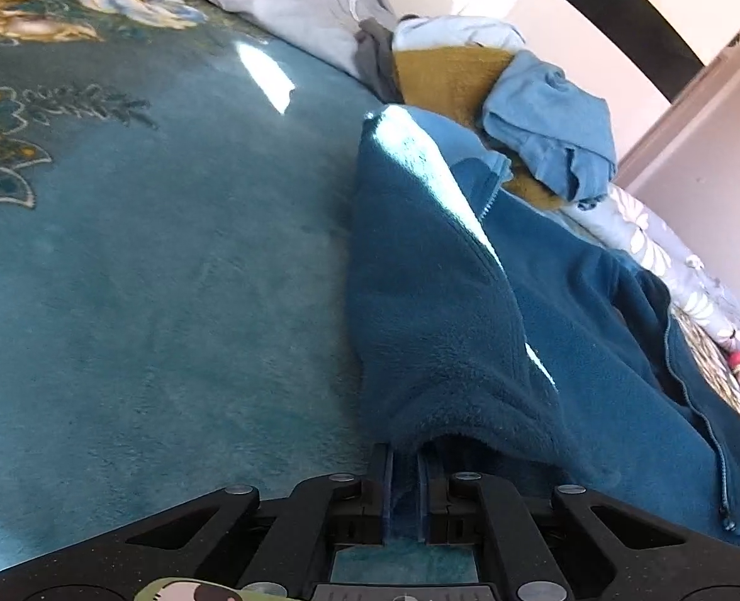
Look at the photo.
Query: Give me the depth of the spot at pixel <664, 73>. No need to be exact.
Result: 1687 millimetres.
Query: Can you tell me whether the spot at pixel <209, 488> or the spot at pixel <84, 273> is closer to the camera?
Result: The spot at pixel <209, 488>.
Query: Tell me the distance from the camera to the spot at pixel <624, 162>. No need to be exact.
Result: 3466 millimetres.
Query: What's the camera's distance to the spot at pixel <625, 304>? No need to be exact.
Result: 496 millimetres.
Query: Does the gap between the lens and the spot at pixel <33, 114> exceed 400 millimetres? Reply YES or NO.
Result: NO.
Query: How far off is the spot at pixel <358, 510> from whoever took this picture? No need to be exact.
Result: 92 millimetres.
Query: how far is it the spot at pixel <33, 114> to the spot at pixel <84, 273>
No need to be exact.
Result: 139 millimetres.
